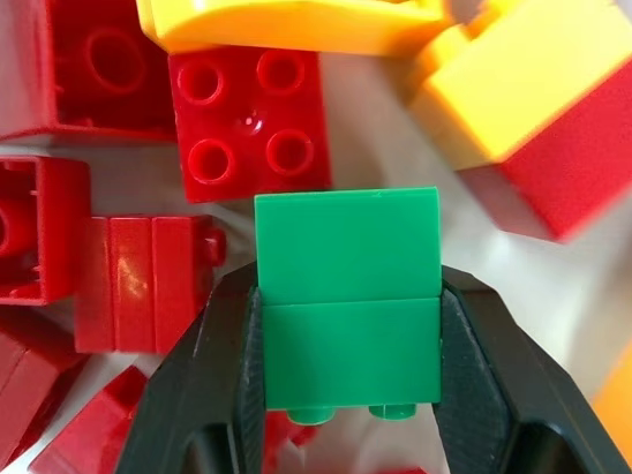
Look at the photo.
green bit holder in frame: No
